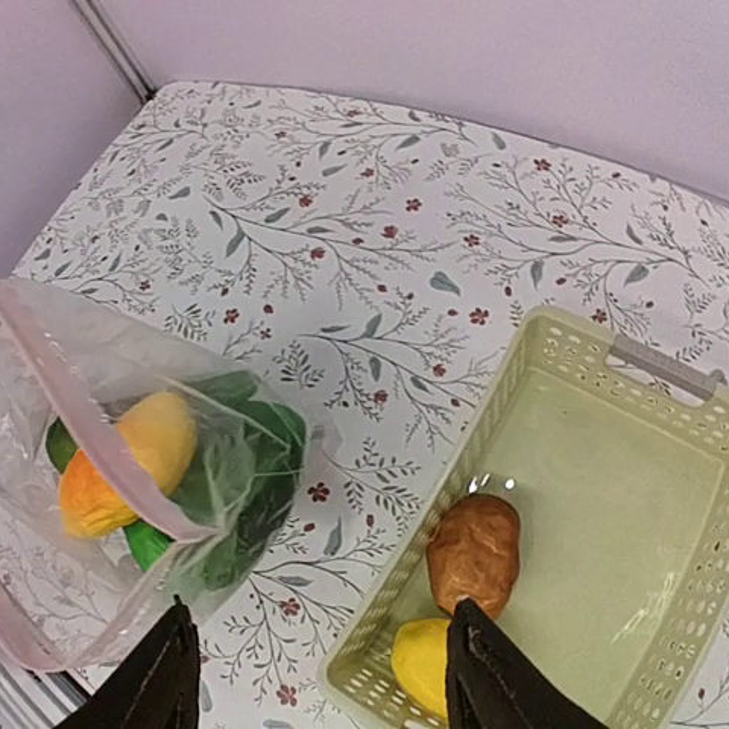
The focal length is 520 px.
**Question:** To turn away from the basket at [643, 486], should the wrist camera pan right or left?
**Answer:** left

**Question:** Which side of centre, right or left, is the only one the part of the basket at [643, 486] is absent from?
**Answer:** left

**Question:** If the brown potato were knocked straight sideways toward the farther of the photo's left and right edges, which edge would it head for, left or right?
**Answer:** left

